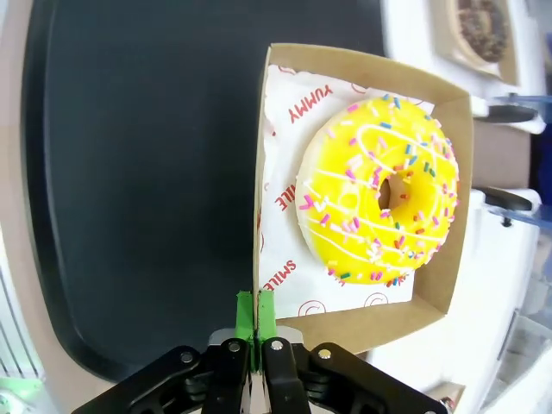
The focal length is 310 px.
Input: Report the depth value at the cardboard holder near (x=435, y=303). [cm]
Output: 16.7 centimetres
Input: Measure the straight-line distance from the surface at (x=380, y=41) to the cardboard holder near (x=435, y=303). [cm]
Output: 20.1 centimetres
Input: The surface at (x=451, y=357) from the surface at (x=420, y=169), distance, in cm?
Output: 35.4 centimetres
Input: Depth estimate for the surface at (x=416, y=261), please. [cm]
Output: 13.2 centimetres
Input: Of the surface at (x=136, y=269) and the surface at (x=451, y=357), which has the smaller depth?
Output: the surface at (x=136, y=269)
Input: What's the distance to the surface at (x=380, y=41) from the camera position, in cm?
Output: 21.7 centimetres
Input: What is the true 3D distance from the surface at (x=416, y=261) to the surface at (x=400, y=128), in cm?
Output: 6.1 centimetres
